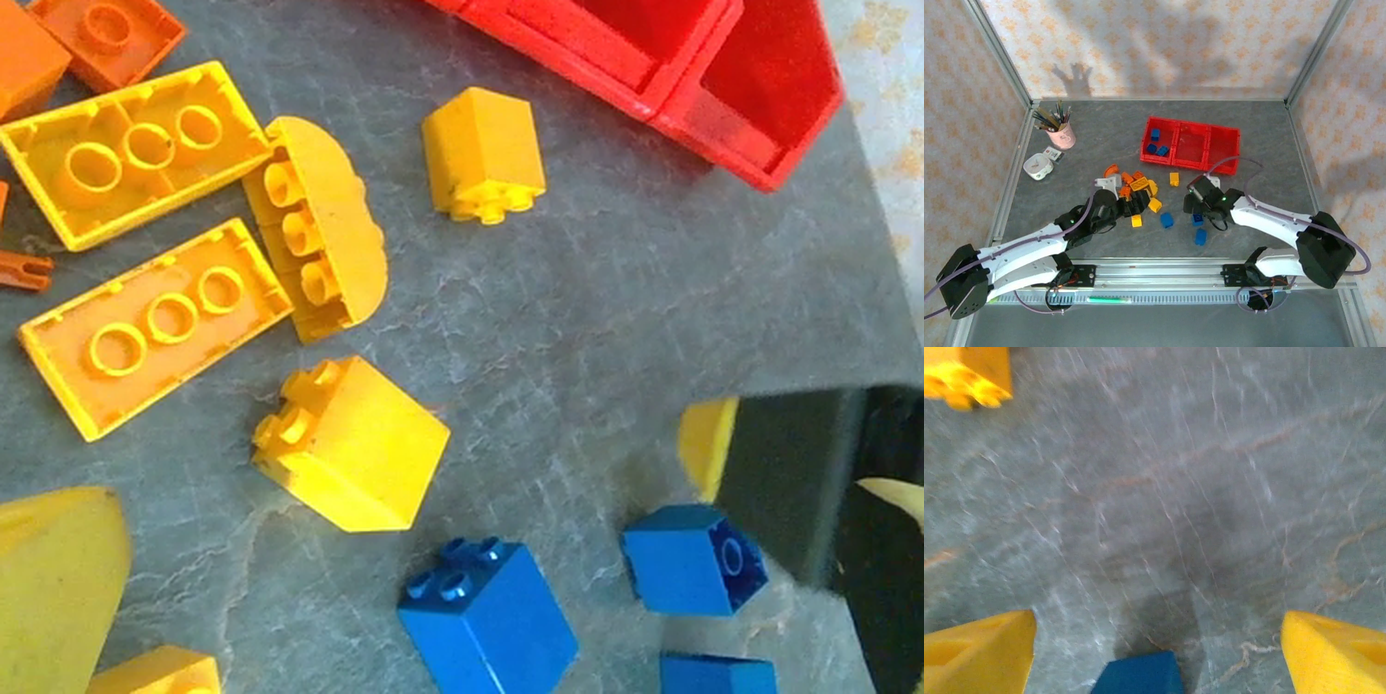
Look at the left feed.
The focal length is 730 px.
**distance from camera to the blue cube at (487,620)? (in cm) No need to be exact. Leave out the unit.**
20

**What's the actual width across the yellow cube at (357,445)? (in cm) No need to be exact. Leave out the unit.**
5

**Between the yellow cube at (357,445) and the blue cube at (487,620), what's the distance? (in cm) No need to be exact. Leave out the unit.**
6

